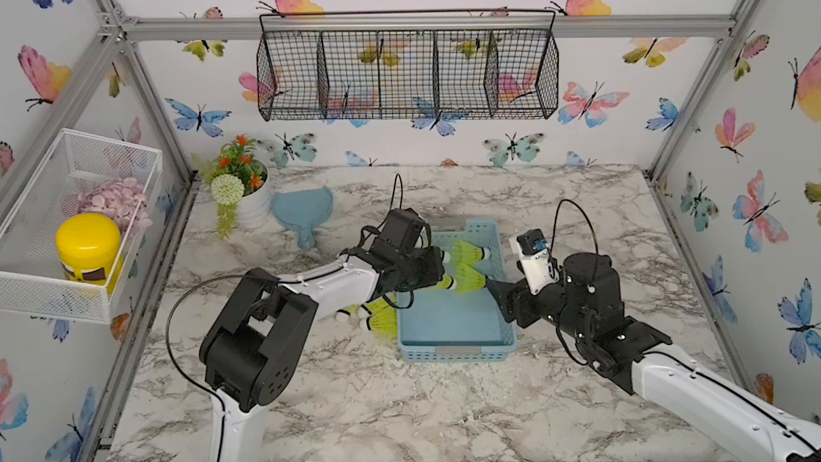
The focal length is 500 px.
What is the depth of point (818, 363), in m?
0.788
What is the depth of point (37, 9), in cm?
79.1
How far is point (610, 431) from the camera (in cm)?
84.8
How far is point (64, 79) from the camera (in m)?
0.831
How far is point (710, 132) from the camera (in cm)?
106.6
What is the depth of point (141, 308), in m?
1.053
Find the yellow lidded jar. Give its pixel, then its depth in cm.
(87, 245), 64.1 cm
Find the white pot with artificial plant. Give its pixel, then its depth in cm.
(237, 180), 101.5 cm
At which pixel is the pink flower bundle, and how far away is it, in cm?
(125, 200), 70.5 cm
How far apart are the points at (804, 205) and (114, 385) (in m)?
1.258
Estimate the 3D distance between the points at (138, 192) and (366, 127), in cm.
57.3
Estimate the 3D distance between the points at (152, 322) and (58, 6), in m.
0.587
